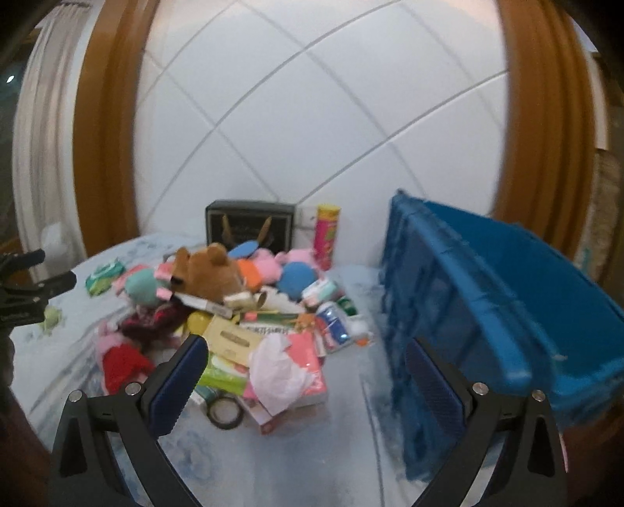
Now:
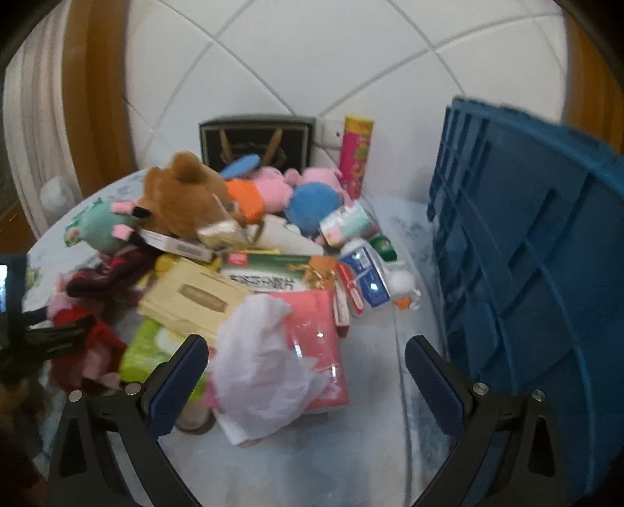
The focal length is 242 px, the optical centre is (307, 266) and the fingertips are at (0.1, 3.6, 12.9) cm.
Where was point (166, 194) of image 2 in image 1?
[202, 271]
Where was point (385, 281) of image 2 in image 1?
[348, 328]
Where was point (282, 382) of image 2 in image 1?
[290, 377]
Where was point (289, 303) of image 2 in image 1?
[289, 339]
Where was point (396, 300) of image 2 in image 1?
[356, 340]
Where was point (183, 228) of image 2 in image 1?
[212, 294]
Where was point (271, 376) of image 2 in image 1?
[284, 373]
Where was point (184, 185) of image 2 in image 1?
[216, 266]
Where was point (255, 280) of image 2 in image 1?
[263, 330]
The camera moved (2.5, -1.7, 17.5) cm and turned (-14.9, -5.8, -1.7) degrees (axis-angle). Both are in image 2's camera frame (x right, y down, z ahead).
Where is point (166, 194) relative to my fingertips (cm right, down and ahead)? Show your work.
In image 1: (202, 271)
Lens distortion: too large to triangulate
Estimated depth ≈ 26.0 cm
Right of the camera ≈ -17.9 cm
Down from the camera ≈ -9.2 cm
From the fingertips = (right, down, depth) − fingertips = (-17.9, -9.2, 26.0) − (0.1, 3.6, 12.9) = (-18.0, -12.8, 13.1) cm
Would closing now pinch that exact spot? no
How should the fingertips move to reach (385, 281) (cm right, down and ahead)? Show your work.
In image 1: (348, 328)
Lens distortion: too large to triangulate
Estimated depth ≈ 29.7 cm
Right of the camera ≈ 10.0 cm
Down from the camera ≈ 1.9 cm
From the fingertips = (right, down, depth) − fingertips = (10.0, 1.9, 29.7) − (0.1, 3.6, 12.9) = (9.9, -1.7, 16.8) cm
Would closing now pinch that exact spot? no
